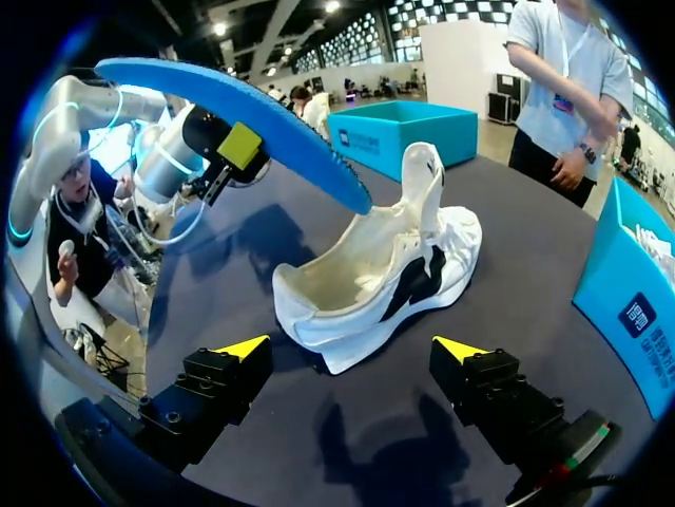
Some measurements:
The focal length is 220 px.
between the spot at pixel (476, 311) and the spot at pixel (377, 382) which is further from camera the spot at pixel (476, 311)
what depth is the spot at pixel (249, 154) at 122 millimeters
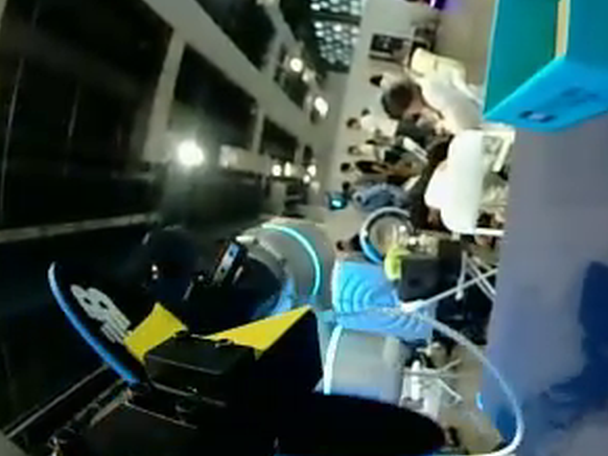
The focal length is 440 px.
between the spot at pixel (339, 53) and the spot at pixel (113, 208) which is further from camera the spot at pixel (339, 53)
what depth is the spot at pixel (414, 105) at 2226 millimeters
